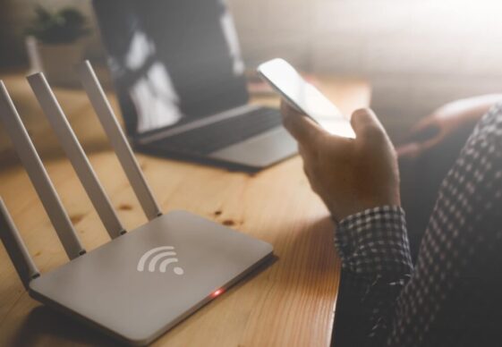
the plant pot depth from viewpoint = 1323 millimeters
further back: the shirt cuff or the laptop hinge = The laptop hinge
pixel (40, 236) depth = 827 millimeters
